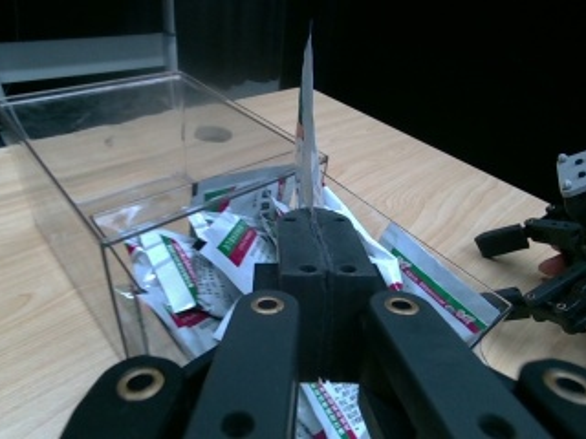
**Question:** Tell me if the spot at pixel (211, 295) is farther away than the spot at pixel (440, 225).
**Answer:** No

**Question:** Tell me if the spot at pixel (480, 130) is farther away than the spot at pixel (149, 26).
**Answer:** No

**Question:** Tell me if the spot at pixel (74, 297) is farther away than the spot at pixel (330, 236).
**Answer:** Yes

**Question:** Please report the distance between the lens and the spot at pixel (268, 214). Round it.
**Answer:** I'd estimate 28 cm.

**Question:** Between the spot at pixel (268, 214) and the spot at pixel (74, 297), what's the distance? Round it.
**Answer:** It comes to 15 cm.

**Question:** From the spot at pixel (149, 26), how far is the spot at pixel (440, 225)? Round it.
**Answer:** About 177 cm apart.

